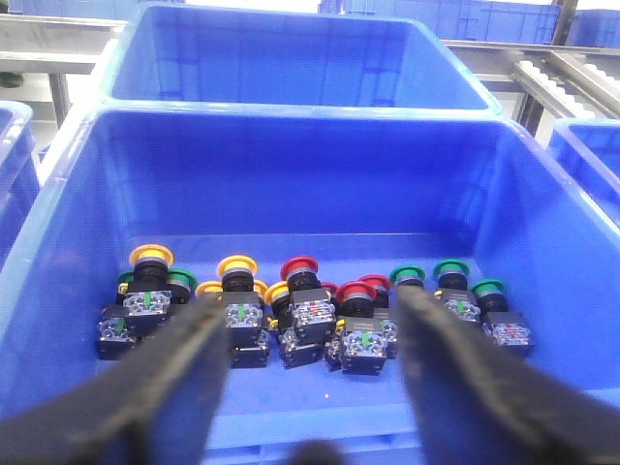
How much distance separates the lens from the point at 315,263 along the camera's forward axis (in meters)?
0.459

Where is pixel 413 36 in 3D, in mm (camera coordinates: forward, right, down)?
(744, 159, -272)

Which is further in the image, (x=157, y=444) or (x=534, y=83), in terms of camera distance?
(x=534, y=83)

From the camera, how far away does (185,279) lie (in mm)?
459

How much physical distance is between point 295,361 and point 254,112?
0.238 m

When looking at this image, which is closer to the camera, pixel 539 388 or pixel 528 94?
pixel 539 388

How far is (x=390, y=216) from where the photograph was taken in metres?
0.566

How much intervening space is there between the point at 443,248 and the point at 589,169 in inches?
7.08

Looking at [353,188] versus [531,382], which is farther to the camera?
[353,188]

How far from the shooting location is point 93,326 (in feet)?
1.323

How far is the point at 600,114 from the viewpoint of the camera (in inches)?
40.27

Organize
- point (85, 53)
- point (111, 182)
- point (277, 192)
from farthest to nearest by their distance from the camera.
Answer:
point (85, 53) → point (277, 192) → point (111, 182)

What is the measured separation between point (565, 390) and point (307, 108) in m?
0.431

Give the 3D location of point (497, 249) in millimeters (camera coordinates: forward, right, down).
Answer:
(514, 201, 42)

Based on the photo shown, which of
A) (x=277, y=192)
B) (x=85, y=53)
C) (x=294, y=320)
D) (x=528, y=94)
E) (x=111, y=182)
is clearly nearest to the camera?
(x=294, y=320)

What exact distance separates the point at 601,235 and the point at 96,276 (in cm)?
41.7

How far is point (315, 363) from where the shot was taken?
1.438 feet

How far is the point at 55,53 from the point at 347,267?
86.9 centimetres

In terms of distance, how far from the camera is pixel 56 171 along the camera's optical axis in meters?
0.357

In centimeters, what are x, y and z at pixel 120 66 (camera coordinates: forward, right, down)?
(52.8, -21.0, -16.0)

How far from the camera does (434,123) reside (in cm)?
49.2

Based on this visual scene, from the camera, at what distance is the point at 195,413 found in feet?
0.304
